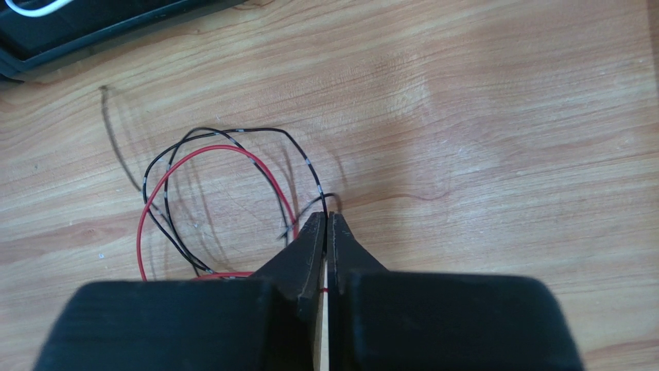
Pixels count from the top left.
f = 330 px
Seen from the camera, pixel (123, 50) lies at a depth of 17.0 centimetres.
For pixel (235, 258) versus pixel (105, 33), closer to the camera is pixel (105, 33).
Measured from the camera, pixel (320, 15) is 14.8 centimetres away.
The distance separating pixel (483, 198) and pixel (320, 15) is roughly 10.9 centimetres.
